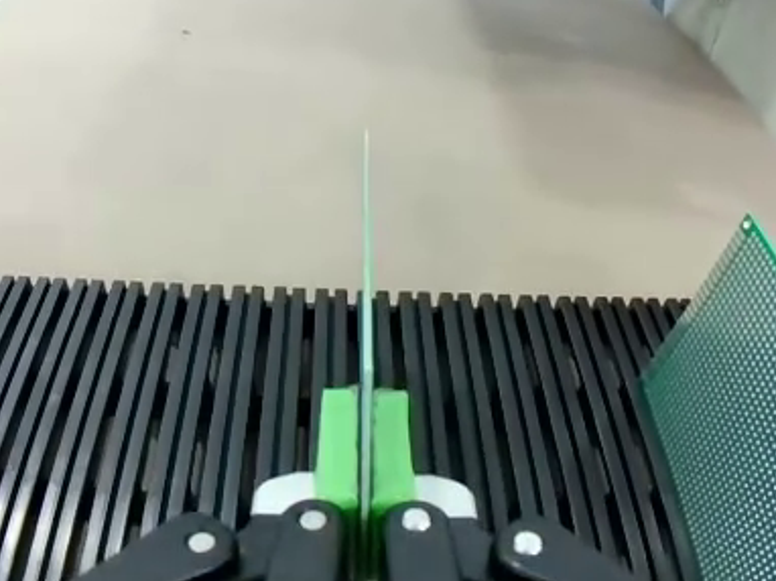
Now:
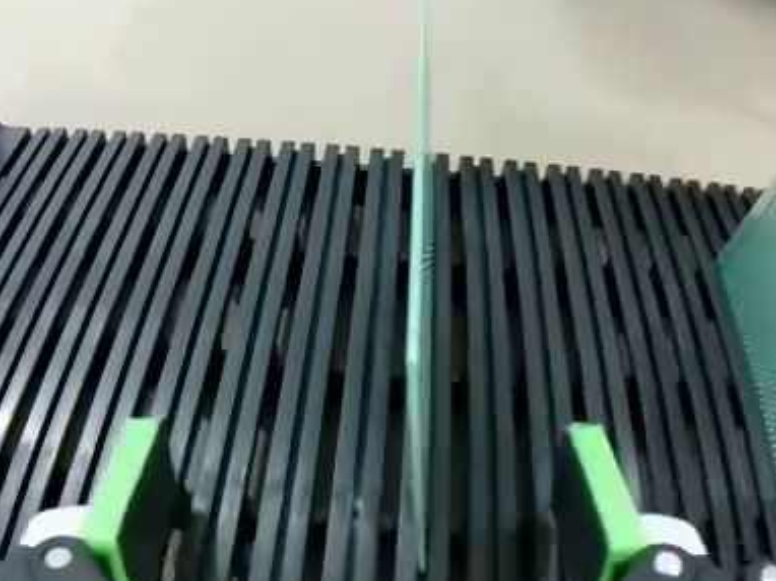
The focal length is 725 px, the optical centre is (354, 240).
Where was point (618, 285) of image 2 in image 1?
[548, 408]
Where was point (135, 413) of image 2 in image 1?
[121, 558]
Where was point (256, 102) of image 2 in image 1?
[206, 235]
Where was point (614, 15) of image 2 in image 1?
[542, 118]
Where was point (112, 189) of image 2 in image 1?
[79, 339]
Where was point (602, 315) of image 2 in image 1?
[534, 438]
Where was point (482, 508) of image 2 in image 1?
out of view
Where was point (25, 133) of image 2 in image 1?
out of view
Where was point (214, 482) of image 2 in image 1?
out of view
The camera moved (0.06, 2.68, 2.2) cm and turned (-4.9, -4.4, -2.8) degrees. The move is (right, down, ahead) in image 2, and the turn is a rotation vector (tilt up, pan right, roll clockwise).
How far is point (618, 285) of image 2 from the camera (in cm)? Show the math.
In image 1: (548, 408)
Lens distortion: too large to triangulate
Depth ~ 21.5 cm
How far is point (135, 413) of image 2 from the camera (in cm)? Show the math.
In image 1: (121, 558)
Lens distortion: too large to triangulate
Depth ~ 17.7 cm
